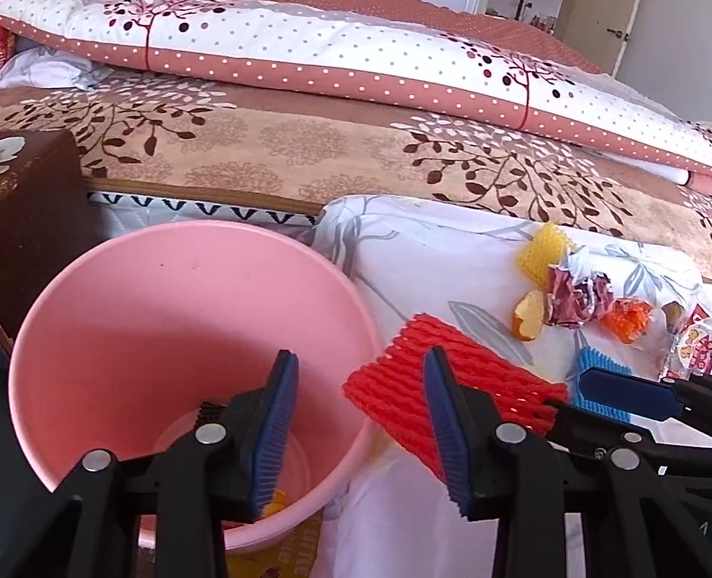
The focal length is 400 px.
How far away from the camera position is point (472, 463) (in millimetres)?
74

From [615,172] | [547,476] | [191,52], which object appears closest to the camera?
[547,476]

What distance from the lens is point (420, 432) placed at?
15.7 cm

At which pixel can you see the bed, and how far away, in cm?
(295,142), 43.8 cm

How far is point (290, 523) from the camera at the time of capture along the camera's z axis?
0.144m

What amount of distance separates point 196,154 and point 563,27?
3609mm

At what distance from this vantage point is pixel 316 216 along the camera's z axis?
0.407 metres

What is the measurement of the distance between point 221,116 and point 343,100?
0.198 metres

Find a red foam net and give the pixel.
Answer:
(404, 381)

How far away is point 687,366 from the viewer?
0.252 meters

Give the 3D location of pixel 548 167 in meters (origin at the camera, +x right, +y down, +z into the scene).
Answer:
(0.284, -0.174, 0.512)

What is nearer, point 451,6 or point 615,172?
point 615,172

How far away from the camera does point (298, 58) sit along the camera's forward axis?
49.8cm

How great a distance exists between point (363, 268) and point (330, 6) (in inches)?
47.65

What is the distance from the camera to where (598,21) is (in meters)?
2.068

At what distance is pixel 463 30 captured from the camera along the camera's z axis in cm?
118.3

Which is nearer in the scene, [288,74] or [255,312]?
[255,312]

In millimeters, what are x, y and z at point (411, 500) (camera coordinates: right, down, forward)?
(29, 114, 189)

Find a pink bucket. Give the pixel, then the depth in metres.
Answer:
(135,317), 0.278 metres

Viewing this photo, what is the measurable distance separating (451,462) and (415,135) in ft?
1.588
